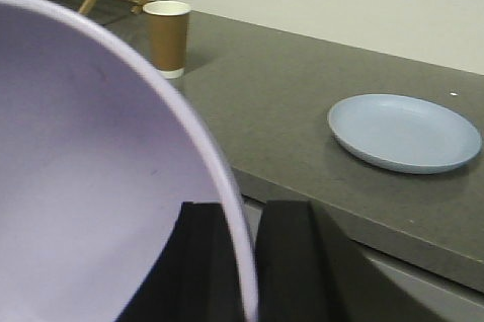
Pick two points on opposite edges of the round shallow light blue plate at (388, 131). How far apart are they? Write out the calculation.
Real span ≈ 22.0 cm
Opposite edges: (328, 121), (480, 147)
Span in the image = sqrt((480 - 328)^2 + (147 - 121)^2) = 154 px
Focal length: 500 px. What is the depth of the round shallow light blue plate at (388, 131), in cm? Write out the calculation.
Depth = focal length * real span / span in the image = 500 * 22.0 / 154 = 71.4 cm
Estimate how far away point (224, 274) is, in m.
0.090
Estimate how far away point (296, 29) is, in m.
1.251
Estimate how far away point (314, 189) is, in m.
0.659
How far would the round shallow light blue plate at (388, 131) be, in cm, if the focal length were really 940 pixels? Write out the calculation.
Depth = focal length * real span / span in the image = 940 * 22.0 / 154 = 134.3 cm
